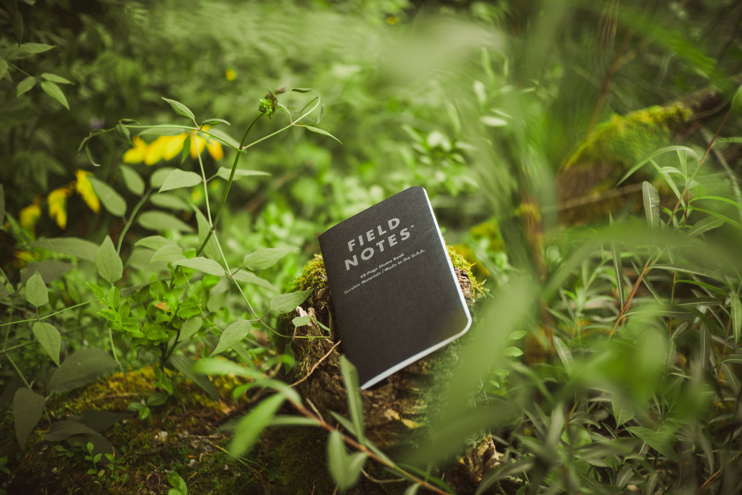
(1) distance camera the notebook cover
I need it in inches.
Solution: 12.2
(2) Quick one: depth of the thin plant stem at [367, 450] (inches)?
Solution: 10.2
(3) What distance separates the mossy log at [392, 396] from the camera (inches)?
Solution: 11.8
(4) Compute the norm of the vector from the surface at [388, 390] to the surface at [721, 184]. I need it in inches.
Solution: 15.2
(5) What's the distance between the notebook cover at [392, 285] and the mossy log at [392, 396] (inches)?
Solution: 3.2
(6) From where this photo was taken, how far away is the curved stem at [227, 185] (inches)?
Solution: 13.2
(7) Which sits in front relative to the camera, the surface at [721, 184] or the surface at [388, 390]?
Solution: surface at [388, 390]
